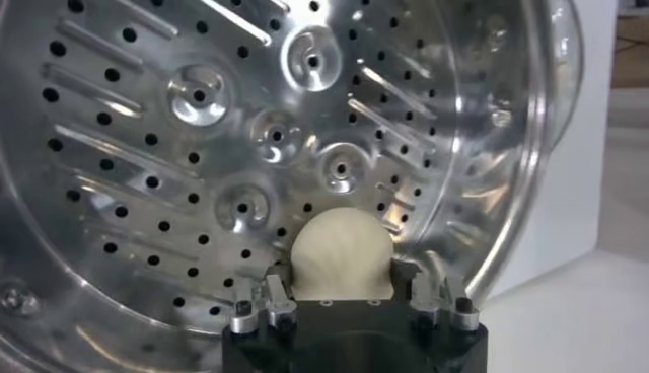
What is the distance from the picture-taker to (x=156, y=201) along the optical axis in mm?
202

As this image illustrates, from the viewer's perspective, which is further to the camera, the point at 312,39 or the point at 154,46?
the point at 312,39

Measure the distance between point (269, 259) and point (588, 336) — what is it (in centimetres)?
49.1

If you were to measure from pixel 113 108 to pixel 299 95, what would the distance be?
10.6 cm

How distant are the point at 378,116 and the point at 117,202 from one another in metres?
0.175

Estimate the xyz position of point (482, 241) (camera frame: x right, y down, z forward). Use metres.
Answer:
(0.105, 0.033, 0.225)

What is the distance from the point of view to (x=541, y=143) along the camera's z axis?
19.8cm

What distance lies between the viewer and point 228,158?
209 mm

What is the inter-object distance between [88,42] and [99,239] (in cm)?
10.9

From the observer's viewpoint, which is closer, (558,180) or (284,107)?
(284,107)

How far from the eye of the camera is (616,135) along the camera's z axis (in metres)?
1.109

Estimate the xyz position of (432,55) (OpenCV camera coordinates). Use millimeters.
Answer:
(76, -99, 239)

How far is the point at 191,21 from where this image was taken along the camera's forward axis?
0.598ft

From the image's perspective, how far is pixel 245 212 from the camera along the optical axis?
222 millimetres

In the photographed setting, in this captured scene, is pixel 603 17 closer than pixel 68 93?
No

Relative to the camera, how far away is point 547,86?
18.7cm

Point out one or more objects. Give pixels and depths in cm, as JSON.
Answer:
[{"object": "steamer", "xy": [153, 153], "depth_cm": 19.4}]

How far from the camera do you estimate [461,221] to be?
0.246 meters
